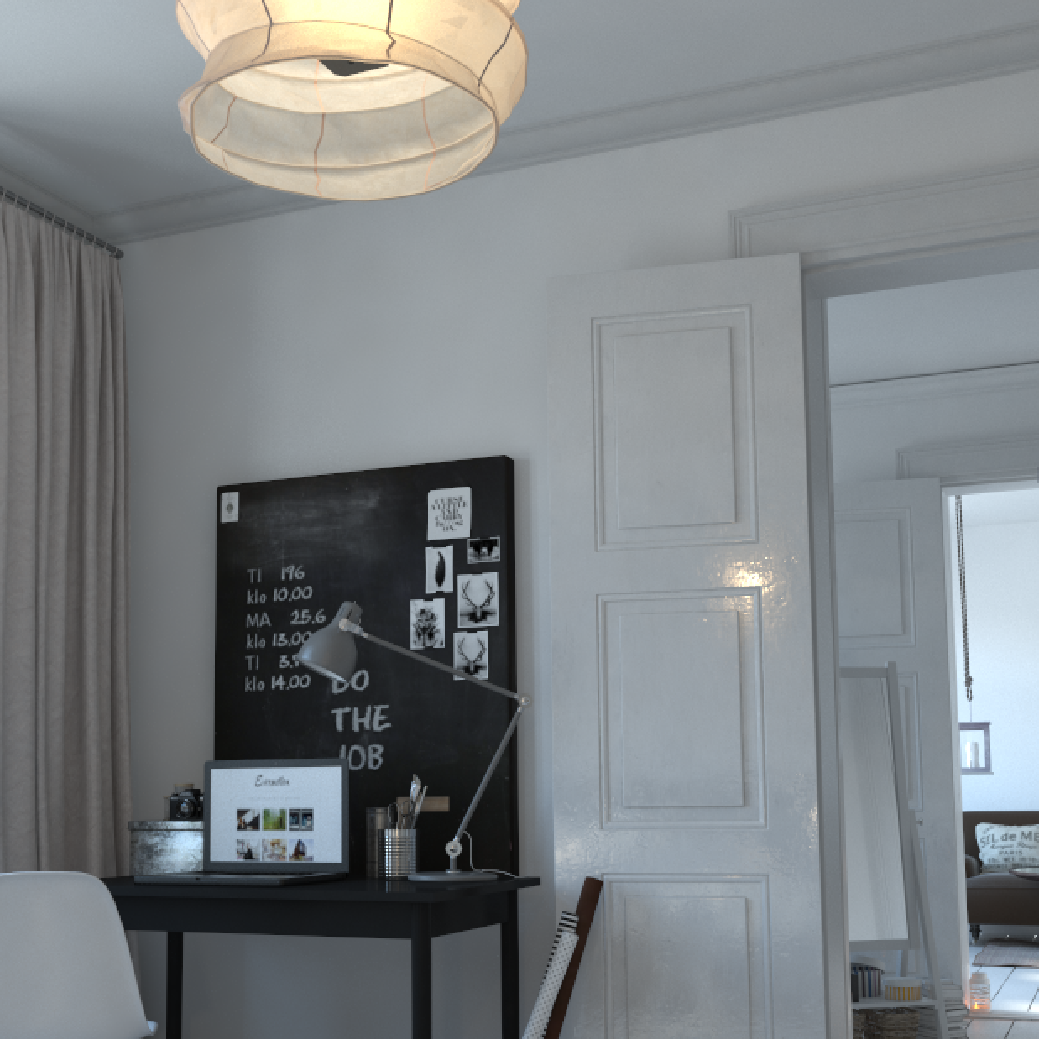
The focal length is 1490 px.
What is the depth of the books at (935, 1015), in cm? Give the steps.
Endpoints: (916, 1012), (971, 1011)
True span ≈ 21.3 cm
Span in pixels = √((971 − 916)² + (1012 − 1011)²) = 55 px
Distance from the camera = focal length × true span ÷ span in pixels = 1490 × 21.3 ÷ 55 = 577.0 cm
